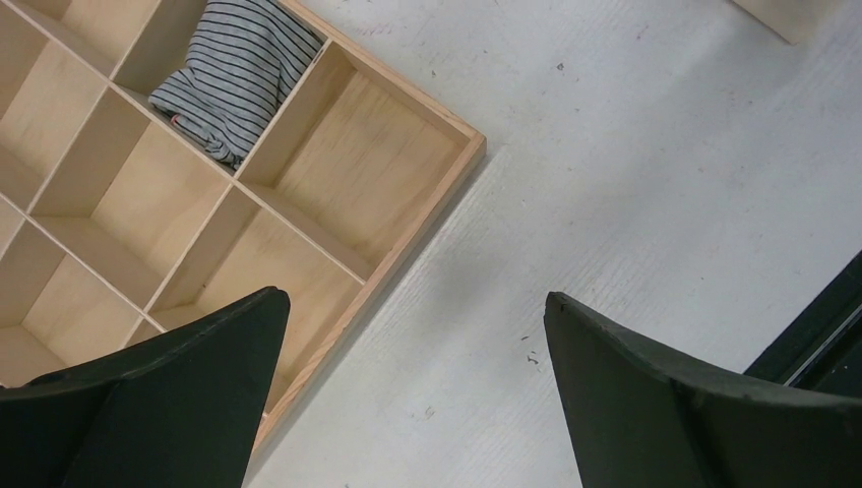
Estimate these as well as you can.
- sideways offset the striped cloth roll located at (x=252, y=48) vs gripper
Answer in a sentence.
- Seen from the wrist camera, the striped cloth roll located at (x=252, y=48) is offset from the fingertips by 10.9 centimeters left.
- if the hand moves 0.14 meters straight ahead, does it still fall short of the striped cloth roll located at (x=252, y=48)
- yes
